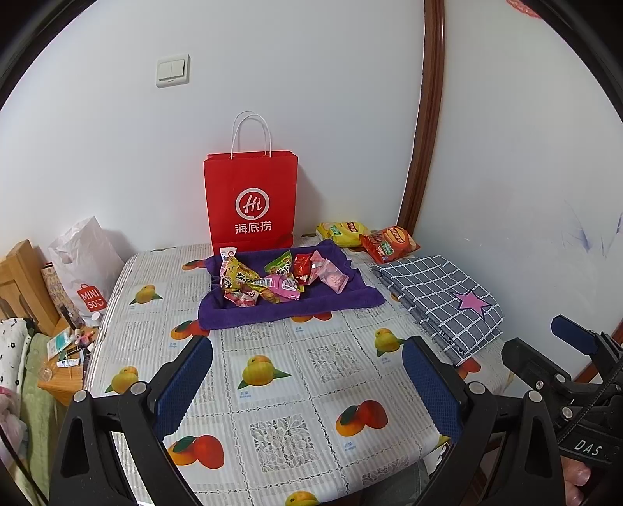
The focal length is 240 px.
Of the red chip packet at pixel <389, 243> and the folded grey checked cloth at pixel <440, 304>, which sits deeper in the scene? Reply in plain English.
Ranking the red chip packet at pixel <389, 243> and the folded grey checked cloth at pixel <440, 304> by depth, the farther comes out as the red chip packet.
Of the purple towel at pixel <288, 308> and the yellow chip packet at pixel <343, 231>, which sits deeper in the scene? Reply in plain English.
Ranking the purple towel at pixel <288, 308> and the yellow chip packet at pixel <343, 231> by depth, the farther comes out as the yellow chip packet.
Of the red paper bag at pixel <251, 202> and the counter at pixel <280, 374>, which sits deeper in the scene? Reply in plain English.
Ranking the red paper bag at pixel <251, 202> and the counter at pixel <280, 374> by depth, the farther comes out as the red paper bag.
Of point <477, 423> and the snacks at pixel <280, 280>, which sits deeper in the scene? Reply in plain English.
Ranking point <477, 423> and the snacks at pixel <280, 280> by depth, the farther comes out as the snacks at pixel <280, 280>.
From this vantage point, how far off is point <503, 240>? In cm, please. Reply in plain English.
Point <503, 240> is at a depth of 50.6cm.
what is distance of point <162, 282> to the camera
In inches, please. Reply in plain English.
Seen from the camera, point <162, 282> lies at a depth of 20.6in.
